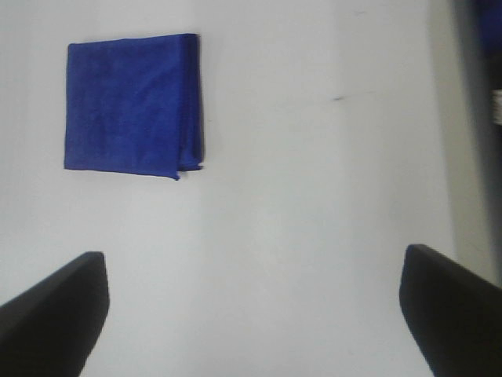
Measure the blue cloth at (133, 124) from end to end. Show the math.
True span ≈ 15.3 cm
Endpoints: (133, 39), (133, 173)
Span in pixels = 173 - 39 = 134 px
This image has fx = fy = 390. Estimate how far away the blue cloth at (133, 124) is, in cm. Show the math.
Depth = focal length * true span / span in pixels = 390 * 15.3 / 134 = 44.5 cm
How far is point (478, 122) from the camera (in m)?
0.31
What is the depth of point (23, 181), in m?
0.51
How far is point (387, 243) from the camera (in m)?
0.37
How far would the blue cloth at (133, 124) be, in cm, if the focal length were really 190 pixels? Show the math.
Depth = focal length * true span / span in pixels = 190 * 15.3 / 134 = 21.7 cm
